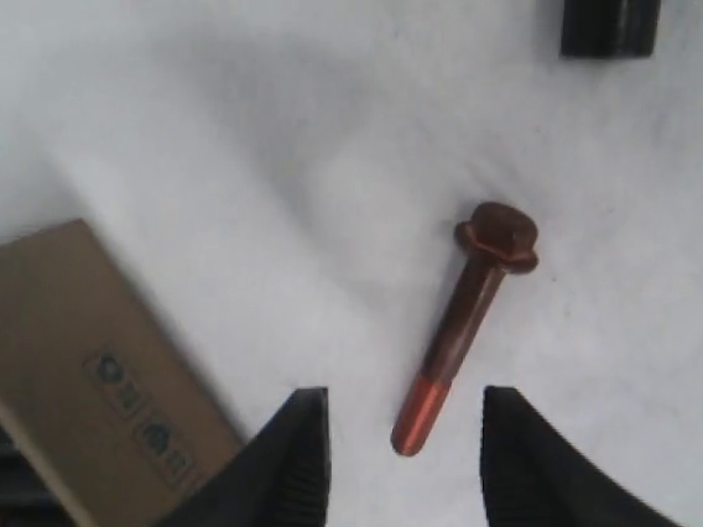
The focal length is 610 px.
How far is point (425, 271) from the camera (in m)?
0.164
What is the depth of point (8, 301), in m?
0.141
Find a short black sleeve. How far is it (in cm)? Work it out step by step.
Position in the image: (609, 25)
Edges: (561, 29), (656, 29)
Apparent span = 656 − 561 = 95 px
Physical span ≈ 1.9 cm
Depth = focal length × physical span / apparent span = 610 × 1.9 / 95 = 12.2 cm
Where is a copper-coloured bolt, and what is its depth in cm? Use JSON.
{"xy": [477, 316], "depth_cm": 15.4}
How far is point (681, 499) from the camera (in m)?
0.166
